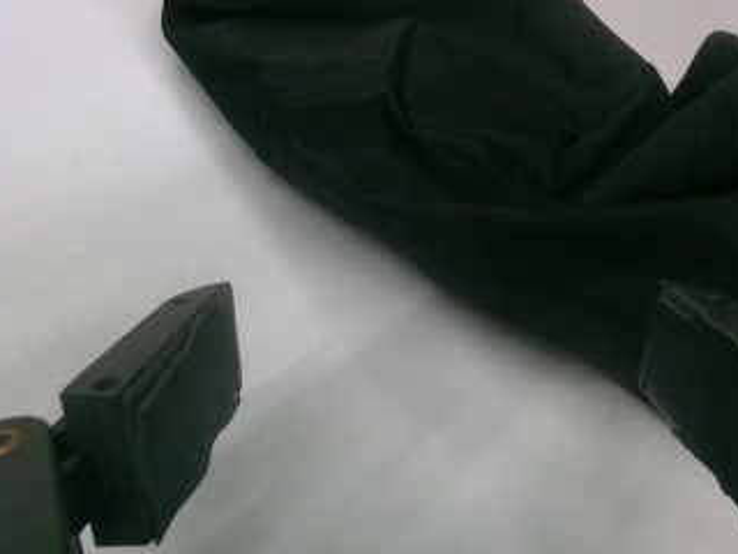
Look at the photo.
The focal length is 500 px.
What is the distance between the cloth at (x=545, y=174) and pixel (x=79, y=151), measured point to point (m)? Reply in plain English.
A string stretched from the cloth at (x=545, y=174) to pixel (x=79, y=151) would measure 0.156 m.
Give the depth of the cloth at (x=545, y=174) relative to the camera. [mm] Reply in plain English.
The camera is separated from the cloth at (x=545, y=174) by 182 mm.
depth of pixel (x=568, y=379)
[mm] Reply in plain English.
Pixel (x=568, y=379) appears at a camera distance of 142 mm.
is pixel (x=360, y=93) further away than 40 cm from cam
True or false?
false
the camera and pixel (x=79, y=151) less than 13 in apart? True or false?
true
